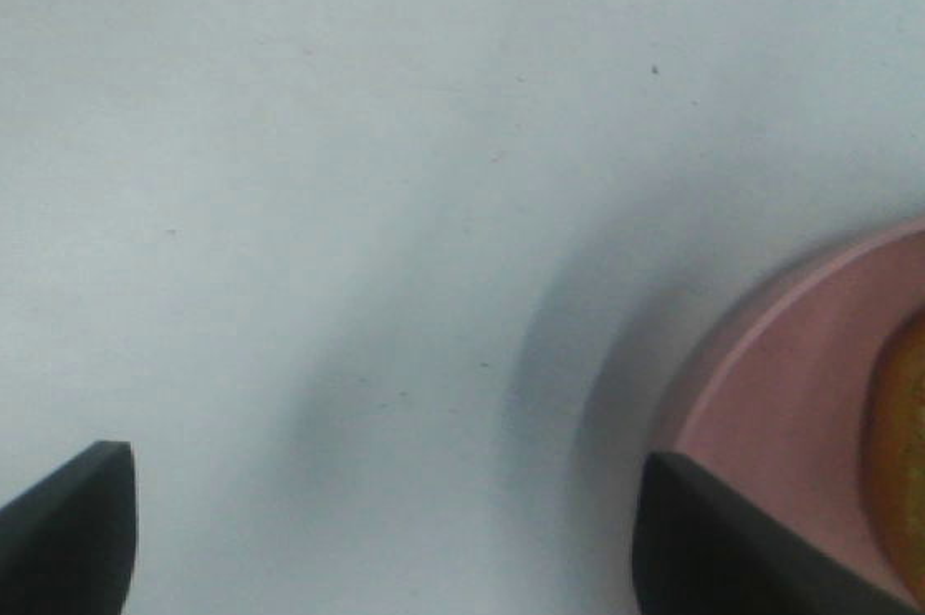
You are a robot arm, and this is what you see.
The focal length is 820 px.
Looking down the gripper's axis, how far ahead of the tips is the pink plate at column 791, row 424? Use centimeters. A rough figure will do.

10

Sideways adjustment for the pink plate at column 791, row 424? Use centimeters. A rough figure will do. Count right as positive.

+11

